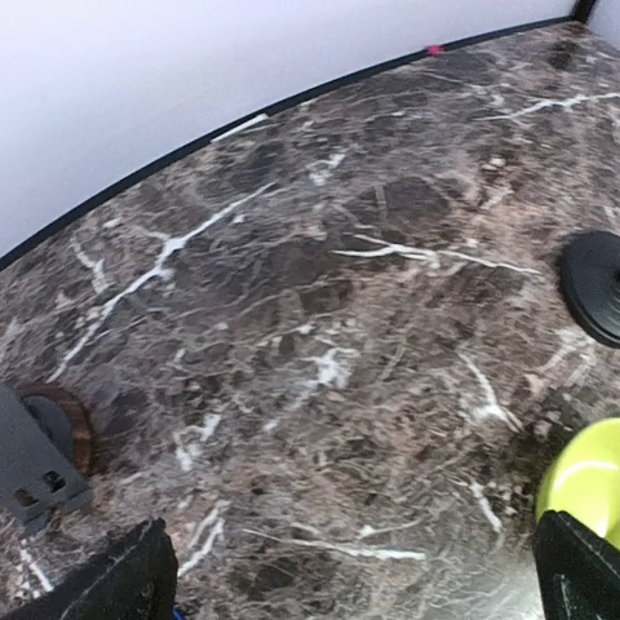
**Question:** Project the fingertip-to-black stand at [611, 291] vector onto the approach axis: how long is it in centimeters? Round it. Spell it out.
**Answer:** Twenty-five centimetres

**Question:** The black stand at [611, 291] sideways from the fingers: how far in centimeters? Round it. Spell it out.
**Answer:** Twenty-two centimetres to the right

